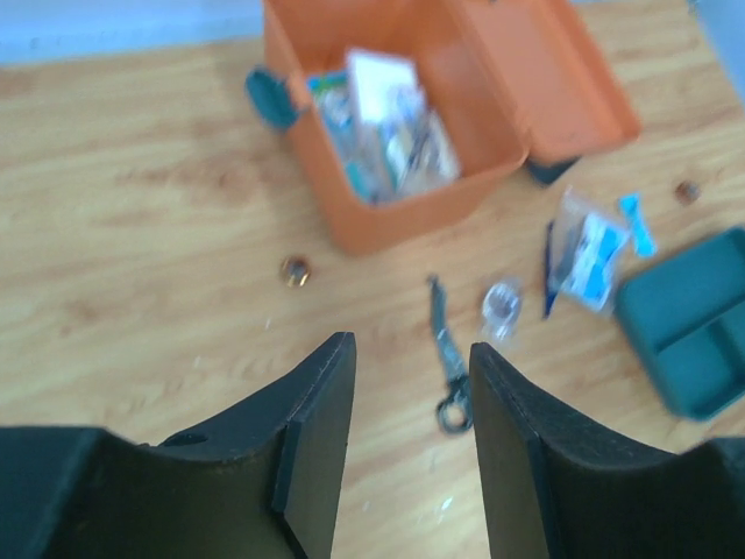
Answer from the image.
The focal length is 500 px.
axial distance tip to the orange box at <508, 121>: 28.9 centimetres
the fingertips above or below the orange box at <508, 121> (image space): below
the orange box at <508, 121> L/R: right
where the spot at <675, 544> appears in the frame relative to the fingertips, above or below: below
